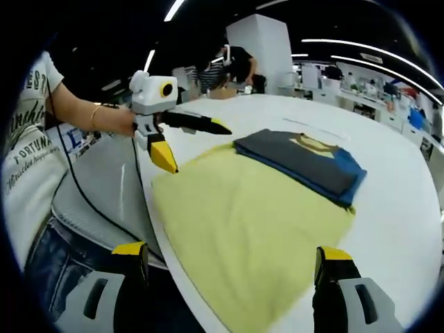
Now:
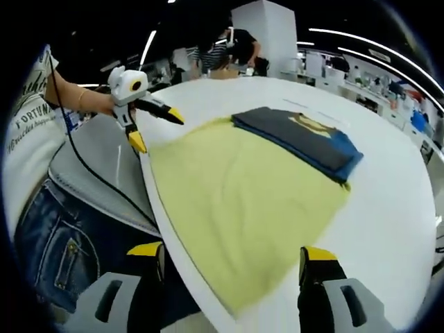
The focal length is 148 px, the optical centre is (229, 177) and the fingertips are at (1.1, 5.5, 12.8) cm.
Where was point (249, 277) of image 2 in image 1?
[256, 306]
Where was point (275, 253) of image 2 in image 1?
[282, 282]
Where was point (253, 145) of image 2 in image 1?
[256, 173]
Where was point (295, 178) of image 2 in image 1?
[300, 207]
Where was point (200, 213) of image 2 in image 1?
[205, 247]
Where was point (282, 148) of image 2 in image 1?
[284, 175]
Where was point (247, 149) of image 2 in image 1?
[250, 177]
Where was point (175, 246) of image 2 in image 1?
[180, 277]
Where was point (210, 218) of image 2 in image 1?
[215, 252]
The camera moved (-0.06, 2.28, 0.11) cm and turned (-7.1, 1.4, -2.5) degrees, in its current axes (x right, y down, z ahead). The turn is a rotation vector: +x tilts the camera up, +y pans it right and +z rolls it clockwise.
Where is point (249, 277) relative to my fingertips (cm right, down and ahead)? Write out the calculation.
Match in image 1: (256, 306)
Lens distortion: too large to triangulate
Depth by eye ≈ 12.6 cm
Right of the camera ≈ 2.1 cm
Down from the camera ≈ 10.4 cm
Offset = (right, down, depth) − fingertips = (2.1, 10.4, 12.6) − (1.1, 5.5, 12.8) = (1.0, 4.9, -0.2) cm
If I closed now, would that point be between the fingertips? no
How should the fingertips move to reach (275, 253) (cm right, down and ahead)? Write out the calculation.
Match in image 1: (282, 282)
Lens distortion: too large to triangulate
Depth by eye ≈ 14.0 cm
Right of the camera ≈ 5.1 cm
Down from the camera ≈ 8.3 cm
Offset = (right, down, depth) − fingertips = (5.1, 8.3, 14.0) − (1.1, 5.5, 12.8) = (4.0, 2.8, 1.2) cm
If I closed now, would that point be between the fingertips? no
